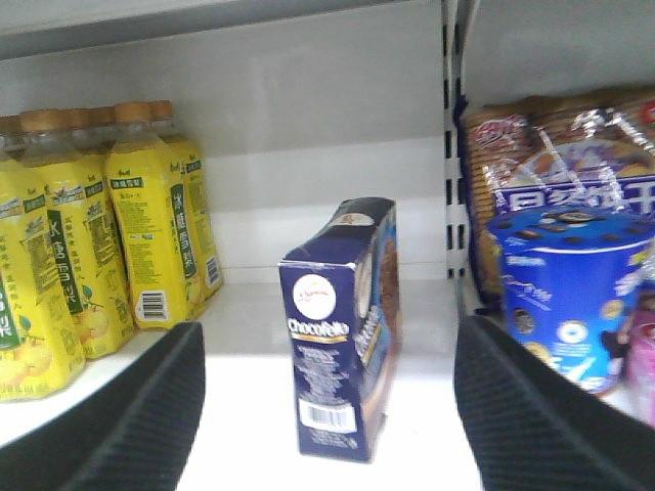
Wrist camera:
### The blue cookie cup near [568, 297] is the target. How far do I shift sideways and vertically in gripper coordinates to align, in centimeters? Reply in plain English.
To line the gripper up with the blue cookie cup near [568, 297] in its own frame, it should move 14.0 centimeters to the right and 7.1 centimeters down.

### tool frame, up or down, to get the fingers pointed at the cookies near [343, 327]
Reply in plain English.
For pointing at the cookies near [343, 327], the required vertical shift in the gripper's frame is down.

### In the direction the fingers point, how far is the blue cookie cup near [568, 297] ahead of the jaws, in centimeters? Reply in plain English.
The approach depth from the fingertips to the blue cookie cup near [568, 297] is about 15.7 centimeters.

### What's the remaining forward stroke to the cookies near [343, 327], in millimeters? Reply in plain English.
Counting only the direction the gripper points, the cookies near [343, 327] is ahead of the jaw tips by 122 millimeters.

